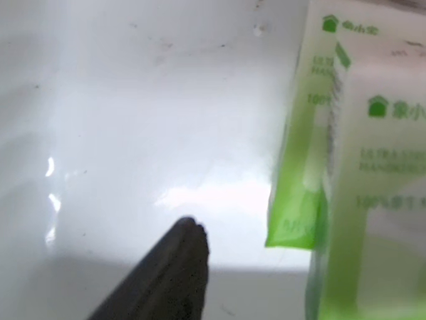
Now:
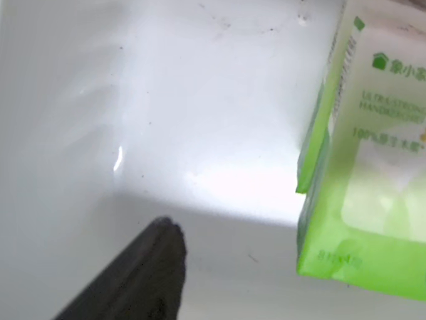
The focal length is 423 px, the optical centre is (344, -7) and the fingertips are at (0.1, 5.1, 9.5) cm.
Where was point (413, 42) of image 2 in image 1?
[415, 72]
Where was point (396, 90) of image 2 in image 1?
[403, 139]
